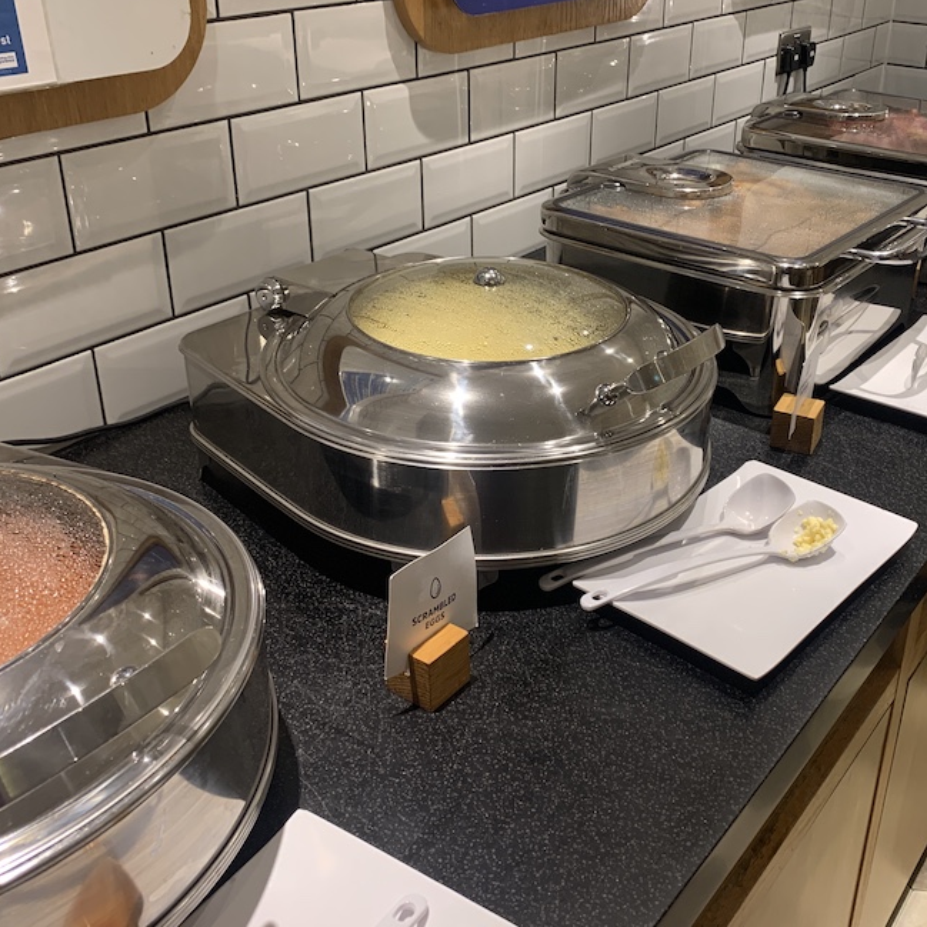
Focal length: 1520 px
<question>Which is closer to where the photo was taken from, the white ladle at pixel (750,559) or the rectangular chafing dish lid at pixel (733,217)?</question>
<answer>The white ladle is in front.</answer>
<question>checking depth order, the small sign card at pixel (430,599) or the rectangular chafing dish at pixel (742,247) nearer the camera?</question>
<answer>The small sign card sits closer.</answer>
<question>How much is the width of the small sign card at pixel (430,599)?</question>
<answer>Around 7 cm across.</answer>
<question>how far away is the white square serving plate at pixel (764,587) from the camera in this shot</question>
<answer>The depth is 126 cm.</answer>
<question>Straight-line distance, the rectangular chafing dish at pixel (742,247) to the small sign card at pixel (430,599)?</question>
<answer>56 cm or so.</answer>
<question>The stainless steel chafing dish at pixel (457,404) is how far from the camera?</question>
<answer>Looks like 120 cm.</answer>
